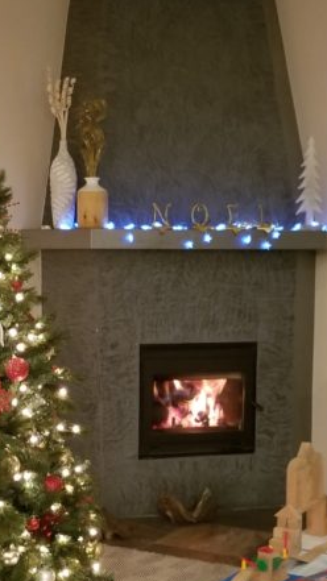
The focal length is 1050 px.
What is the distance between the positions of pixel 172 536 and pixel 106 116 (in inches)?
84.6

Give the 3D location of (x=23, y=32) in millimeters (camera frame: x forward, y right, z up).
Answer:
(5243, -696, 1271)

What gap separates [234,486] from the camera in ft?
18.4

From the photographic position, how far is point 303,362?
19.2 ft

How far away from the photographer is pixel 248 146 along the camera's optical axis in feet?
18.7

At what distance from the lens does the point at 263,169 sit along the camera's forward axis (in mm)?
5731

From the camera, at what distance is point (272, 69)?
5.77m

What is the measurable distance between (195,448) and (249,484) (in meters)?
0.38

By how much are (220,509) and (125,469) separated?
2.00ft

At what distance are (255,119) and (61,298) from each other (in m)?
1.44

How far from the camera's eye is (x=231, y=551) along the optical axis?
477cm

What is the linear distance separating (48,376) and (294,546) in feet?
3.27

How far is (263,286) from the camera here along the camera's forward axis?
5685 millimetres

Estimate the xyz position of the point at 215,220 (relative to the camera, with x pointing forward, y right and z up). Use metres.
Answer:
(5.62, 0.27, 0.37)

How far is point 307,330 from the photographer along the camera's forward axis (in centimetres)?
591

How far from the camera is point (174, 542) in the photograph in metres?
4.93

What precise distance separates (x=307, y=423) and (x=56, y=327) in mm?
1607

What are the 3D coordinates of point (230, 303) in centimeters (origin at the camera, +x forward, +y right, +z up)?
(561, 35, -7)
